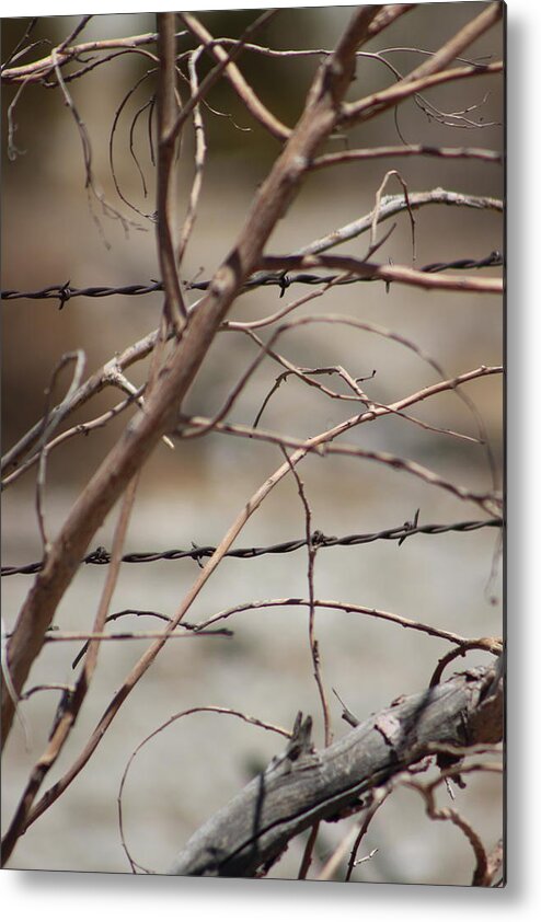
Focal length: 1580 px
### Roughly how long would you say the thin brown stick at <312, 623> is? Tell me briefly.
Looks like 26.0cm.

